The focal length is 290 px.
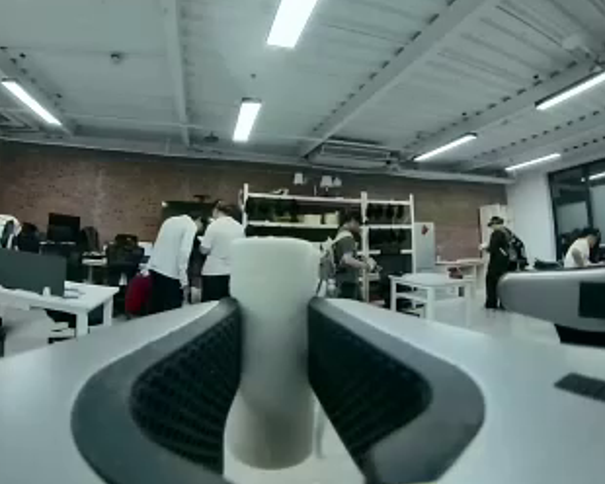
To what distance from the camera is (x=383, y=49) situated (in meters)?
2.18

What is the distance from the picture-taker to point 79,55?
6.101 feet

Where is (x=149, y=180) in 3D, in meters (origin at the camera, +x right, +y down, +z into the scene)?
(-2.148, -0.787, 3.734)

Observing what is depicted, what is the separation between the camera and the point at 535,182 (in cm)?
412.2

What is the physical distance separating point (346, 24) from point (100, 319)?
115.58 inches

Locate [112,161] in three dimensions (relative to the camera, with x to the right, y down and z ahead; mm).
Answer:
(-2696, -1031, 3543)

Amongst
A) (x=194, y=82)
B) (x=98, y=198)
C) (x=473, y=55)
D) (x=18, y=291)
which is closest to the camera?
(x=18, y=291)

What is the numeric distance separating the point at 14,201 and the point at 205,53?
3641 millimetres

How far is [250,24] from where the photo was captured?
178.0 centimetres

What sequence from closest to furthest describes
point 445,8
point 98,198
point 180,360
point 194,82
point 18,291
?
point 180,360
point 18,291
point 445,8
point 194,82
point 98,198

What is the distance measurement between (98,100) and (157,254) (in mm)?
2054

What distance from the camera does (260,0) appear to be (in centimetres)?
154.8

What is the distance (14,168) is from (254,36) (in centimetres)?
406.3

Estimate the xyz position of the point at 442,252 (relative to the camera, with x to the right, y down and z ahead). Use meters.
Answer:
(2.163, 0.232, 4.545)

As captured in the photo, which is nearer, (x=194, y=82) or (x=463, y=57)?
(x=463, y=57)

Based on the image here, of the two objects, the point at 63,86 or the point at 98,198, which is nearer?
the point at 63,86

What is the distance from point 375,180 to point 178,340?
445.9 centimetres

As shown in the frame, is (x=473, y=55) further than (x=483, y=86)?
No

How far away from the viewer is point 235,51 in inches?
83.17

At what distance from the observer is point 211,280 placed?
2.80 m

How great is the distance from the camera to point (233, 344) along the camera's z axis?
10.8 centimetres

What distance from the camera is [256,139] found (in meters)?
3.98

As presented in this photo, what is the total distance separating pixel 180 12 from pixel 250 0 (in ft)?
1.79
